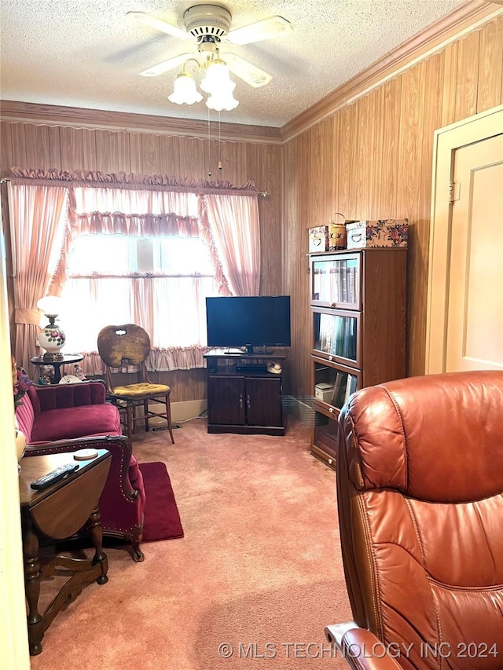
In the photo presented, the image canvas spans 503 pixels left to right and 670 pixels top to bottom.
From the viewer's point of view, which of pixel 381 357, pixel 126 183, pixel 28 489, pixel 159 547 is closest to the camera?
pixel 28 489

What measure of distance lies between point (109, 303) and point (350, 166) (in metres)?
2.45

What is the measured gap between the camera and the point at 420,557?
1.30 meters

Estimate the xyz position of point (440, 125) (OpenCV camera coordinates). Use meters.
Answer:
(1.14, -1.27, 2.92)

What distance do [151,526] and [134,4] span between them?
291 centimetres

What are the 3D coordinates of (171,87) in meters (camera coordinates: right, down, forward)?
(-0.63, -1.95, 3.82)

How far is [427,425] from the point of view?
1333mm

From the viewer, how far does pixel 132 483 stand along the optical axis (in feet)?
8.58

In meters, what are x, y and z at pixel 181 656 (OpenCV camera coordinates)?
(-0.27, 1.25, 1.88)

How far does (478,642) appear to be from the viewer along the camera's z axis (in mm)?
1261

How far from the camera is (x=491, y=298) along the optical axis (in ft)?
8.74

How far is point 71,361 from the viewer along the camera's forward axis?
401cm

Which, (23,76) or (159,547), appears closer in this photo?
(159,547)

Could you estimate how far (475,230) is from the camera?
274 centimetres

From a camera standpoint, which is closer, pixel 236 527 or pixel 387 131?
pixel 236 527

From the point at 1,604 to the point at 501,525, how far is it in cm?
125

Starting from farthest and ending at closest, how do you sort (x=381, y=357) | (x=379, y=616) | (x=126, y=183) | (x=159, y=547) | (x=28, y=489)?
(x=126, y=183)
(x=381, y=357)
(x=159, y=547)
(x=28, y=489)
(x=379, y=616)

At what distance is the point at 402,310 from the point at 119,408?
2634 millimetres

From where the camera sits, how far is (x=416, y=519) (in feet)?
4.37

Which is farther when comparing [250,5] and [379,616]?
[250,5]

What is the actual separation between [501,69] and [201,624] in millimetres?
3015

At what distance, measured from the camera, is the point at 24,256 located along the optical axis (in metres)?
4.15

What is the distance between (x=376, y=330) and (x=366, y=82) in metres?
1.85
